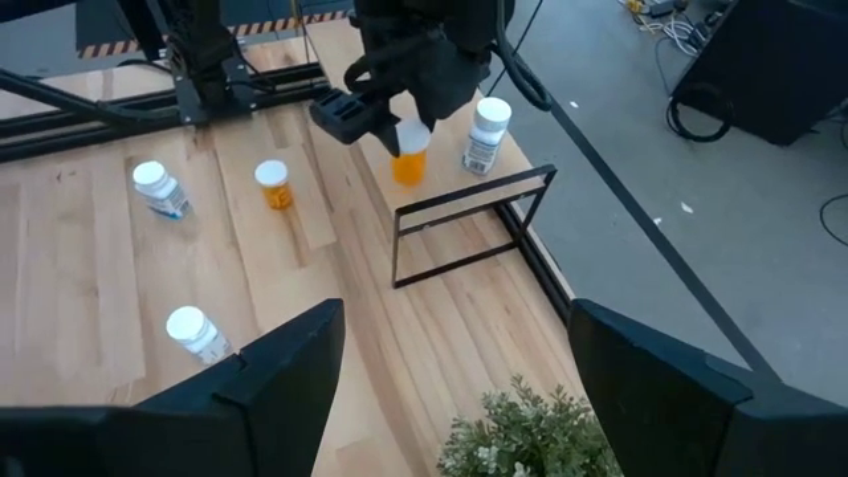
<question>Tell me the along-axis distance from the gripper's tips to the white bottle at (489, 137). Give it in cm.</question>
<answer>39.8 cm</answer>
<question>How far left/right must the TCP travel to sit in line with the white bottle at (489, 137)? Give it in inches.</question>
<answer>2.6 in right</answer>
